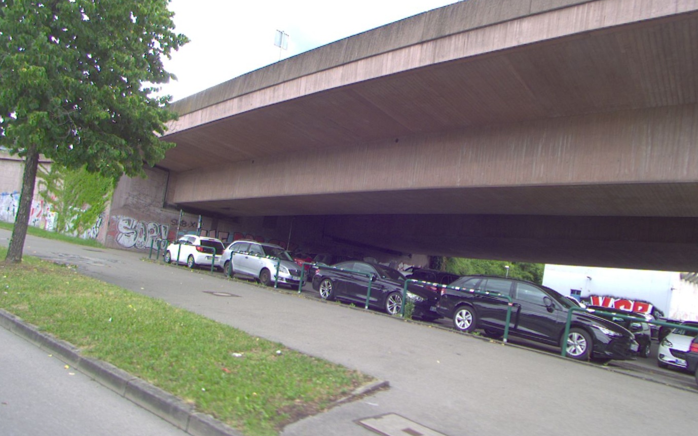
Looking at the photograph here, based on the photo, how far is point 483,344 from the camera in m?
9.76

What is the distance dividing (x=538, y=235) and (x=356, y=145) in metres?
11.6

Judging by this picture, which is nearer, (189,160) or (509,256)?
(189,160)

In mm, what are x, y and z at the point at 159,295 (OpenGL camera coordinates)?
(-4110, -1628, -10981)

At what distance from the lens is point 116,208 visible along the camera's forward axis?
31.2 m

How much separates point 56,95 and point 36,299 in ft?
14.7

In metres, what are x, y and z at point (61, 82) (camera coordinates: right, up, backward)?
(-5.39, 2.43, -9.86)

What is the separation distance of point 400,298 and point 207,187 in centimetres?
1968

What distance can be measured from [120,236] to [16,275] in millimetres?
22476

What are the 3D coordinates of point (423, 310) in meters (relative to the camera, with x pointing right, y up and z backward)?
(2.02, -2.40, -13.25)

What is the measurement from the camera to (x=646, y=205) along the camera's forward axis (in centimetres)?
1512

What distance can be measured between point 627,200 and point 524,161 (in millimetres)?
3265

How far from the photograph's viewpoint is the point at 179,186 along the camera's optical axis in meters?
33.1

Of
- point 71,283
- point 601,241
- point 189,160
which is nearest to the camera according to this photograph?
point 71,283

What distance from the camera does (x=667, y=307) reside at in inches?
1655

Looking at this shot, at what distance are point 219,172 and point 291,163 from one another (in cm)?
709

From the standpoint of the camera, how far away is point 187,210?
3468 cm

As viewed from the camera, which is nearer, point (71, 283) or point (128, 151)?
point (71, 283)

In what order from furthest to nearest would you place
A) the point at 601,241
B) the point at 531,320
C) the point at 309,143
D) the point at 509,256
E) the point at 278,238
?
the point at 278,238 > the point at 509,256 > the point at 601,241 > the point at 309,143 > the point at 531,320

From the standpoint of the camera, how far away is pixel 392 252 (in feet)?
154

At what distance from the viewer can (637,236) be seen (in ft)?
74.8

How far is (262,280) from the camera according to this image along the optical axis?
18.0 metres

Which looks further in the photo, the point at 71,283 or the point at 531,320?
the point at 531,320
